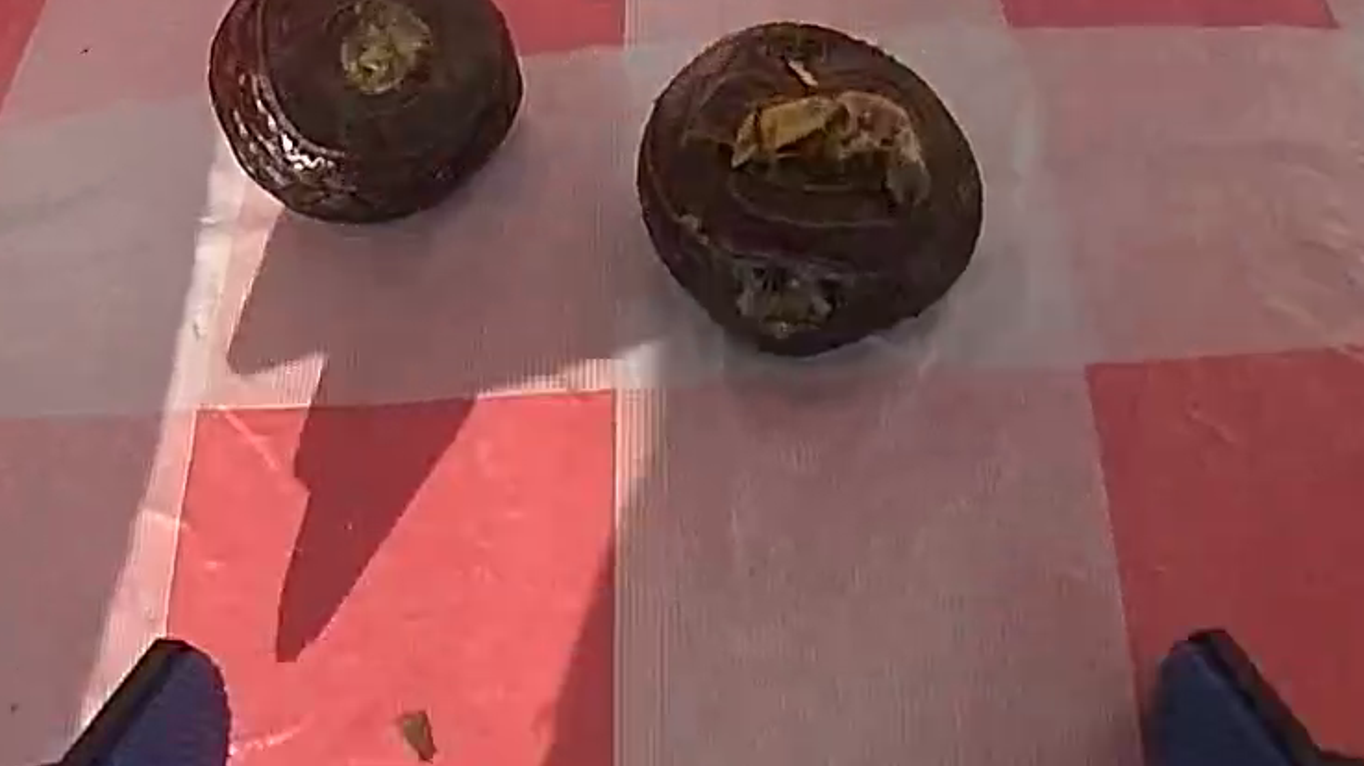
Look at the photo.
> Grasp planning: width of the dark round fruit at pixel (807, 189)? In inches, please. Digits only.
1.5
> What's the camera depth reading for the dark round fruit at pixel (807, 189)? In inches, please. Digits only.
4.9
